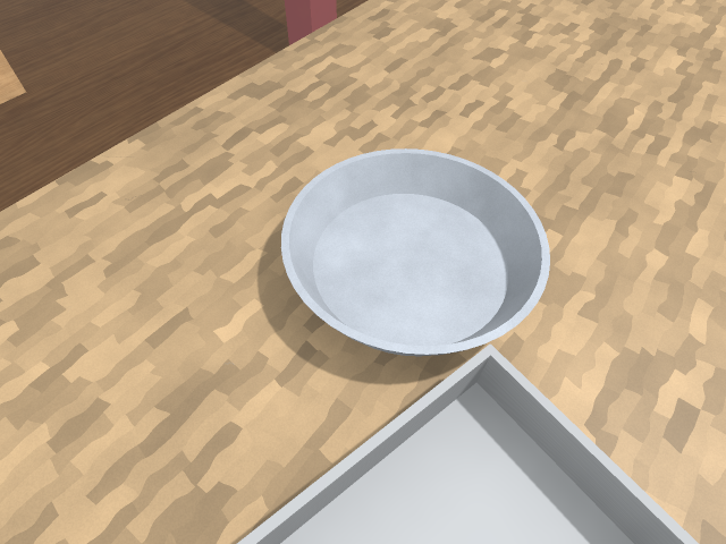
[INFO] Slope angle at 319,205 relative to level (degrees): 65
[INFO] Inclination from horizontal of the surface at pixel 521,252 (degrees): 65
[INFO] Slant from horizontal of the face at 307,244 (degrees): 64
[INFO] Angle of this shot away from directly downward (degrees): 37
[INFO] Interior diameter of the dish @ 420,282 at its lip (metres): 0.14
